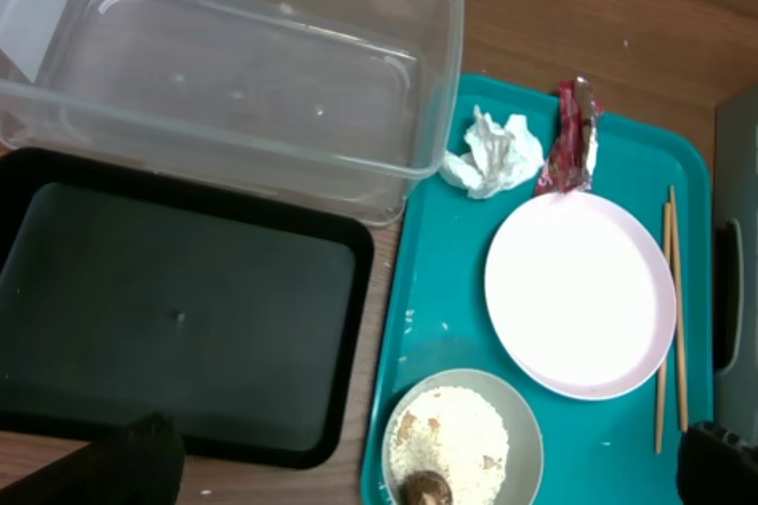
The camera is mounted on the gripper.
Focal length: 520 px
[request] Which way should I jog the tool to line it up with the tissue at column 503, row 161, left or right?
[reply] Right.
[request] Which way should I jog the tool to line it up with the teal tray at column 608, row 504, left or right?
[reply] Right.
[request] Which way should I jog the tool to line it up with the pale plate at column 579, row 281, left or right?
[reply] Right.
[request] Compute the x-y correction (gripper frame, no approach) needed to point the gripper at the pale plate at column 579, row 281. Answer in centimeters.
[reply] Right by 13.4 cm, down by 15.7 cm.
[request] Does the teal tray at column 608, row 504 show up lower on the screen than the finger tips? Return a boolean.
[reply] True.
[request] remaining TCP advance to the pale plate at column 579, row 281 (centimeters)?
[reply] 35.0 cm.
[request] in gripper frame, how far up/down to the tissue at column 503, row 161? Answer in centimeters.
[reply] Down by 5.3 cm.
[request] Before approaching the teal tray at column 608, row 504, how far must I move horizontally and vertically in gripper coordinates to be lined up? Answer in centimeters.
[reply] Right by 14.6 cm, down by 30.0 cm.
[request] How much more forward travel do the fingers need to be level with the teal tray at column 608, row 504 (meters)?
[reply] 0.226 m.
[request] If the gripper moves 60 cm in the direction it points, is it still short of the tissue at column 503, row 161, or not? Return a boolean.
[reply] False
